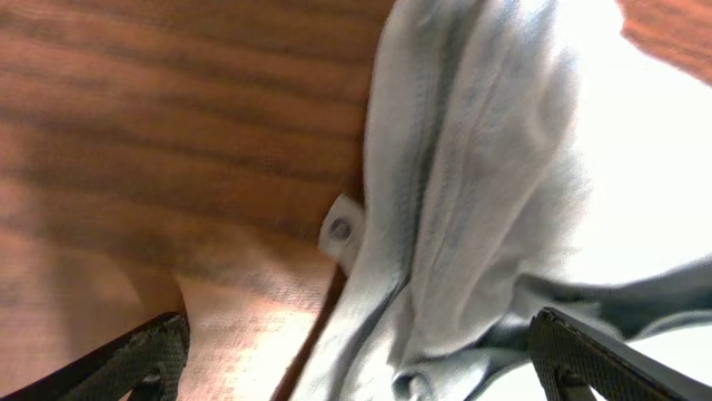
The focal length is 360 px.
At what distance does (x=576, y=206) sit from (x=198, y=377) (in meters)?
0.113

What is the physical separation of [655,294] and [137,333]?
14.1 cm

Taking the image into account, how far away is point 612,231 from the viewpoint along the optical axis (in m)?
0.099

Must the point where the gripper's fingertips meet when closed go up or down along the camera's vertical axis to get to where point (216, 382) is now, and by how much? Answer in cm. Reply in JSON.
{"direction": "down", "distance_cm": 1.8}

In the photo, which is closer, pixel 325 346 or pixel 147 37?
pixel 147 37

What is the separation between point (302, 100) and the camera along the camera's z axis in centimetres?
9.5

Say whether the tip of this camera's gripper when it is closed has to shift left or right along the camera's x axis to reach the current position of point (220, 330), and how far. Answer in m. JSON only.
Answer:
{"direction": "left", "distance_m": 0.037}

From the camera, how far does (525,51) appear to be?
8.8cm

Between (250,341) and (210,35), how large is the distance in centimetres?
8.1

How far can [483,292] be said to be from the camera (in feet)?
0.326

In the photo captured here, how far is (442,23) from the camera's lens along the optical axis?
3.93 inches

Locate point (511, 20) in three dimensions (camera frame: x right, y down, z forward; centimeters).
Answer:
(3.7, -4.4, 8.8)

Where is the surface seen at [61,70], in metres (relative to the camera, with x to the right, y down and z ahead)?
(-0.067, -0.029, 0.081)

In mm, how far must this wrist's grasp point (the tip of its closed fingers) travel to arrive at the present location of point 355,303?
12

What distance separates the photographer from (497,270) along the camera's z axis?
100 millimetres

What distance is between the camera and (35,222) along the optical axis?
84 millimetres

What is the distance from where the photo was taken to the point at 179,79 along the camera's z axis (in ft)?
0.285

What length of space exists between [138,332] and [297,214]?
0.148ft

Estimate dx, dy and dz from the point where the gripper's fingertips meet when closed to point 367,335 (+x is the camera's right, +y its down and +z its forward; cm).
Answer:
(0.4, 0.7, 1.5)

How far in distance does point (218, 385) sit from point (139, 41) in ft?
0.302

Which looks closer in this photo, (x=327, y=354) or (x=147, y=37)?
(x=147, y=37)

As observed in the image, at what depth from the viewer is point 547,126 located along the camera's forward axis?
0.089 meters

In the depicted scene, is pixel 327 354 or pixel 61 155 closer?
pixel 61 155

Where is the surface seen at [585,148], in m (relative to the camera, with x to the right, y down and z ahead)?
(0.058, -0.013, 0.092)

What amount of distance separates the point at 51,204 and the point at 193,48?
0.050 m
